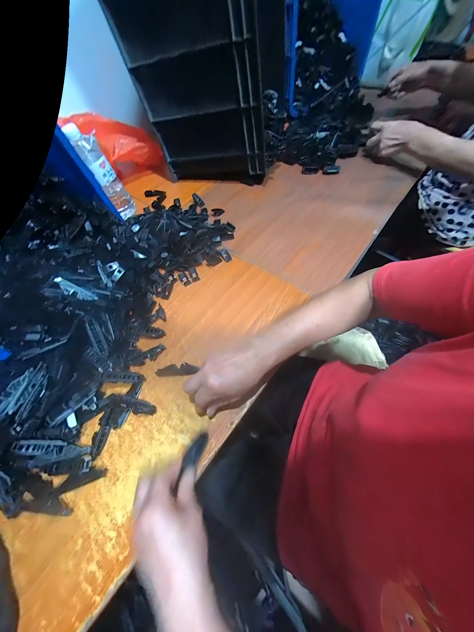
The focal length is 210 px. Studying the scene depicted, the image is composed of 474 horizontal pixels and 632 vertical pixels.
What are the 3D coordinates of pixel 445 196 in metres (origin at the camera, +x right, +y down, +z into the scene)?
(0.646, -0.370, 0.641)

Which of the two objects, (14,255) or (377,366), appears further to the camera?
(377,366)

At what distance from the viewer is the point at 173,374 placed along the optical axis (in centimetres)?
37.9

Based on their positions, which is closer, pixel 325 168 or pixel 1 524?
pixel 1 524

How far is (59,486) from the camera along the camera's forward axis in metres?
0.311

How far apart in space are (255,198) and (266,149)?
0.392 feet

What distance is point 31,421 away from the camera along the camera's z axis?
325 mm

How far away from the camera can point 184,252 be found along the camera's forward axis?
504 mm

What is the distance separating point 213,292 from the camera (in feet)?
1.515

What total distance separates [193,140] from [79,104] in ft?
1.899

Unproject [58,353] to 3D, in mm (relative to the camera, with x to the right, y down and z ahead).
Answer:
(-307, 65, 354)

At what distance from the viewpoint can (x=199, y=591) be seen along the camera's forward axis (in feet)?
0.654

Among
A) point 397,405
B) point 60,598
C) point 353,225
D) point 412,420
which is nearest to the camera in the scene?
point 412,420

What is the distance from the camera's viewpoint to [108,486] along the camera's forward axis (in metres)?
0.317

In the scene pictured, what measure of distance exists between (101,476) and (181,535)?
180 millimetres

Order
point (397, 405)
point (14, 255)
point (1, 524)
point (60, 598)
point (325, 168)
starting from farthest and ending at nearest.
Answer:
point (325, 168) → point (14, 255) → point (1, 524) → point (60, 598) → point (397, 405)

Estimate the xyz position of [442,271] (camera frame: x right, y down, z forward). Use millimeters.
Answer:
(227, -49, 228)

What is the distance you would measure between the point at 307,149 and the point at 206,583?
967 mm

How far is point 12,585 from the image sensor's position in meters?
0.276

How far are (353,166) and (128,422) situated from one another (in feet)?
2.936

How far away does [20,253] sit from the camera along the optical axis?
1.327ft

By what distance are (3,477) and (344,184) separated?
98.3cm

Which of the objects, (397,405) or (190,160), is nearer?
(397,405)
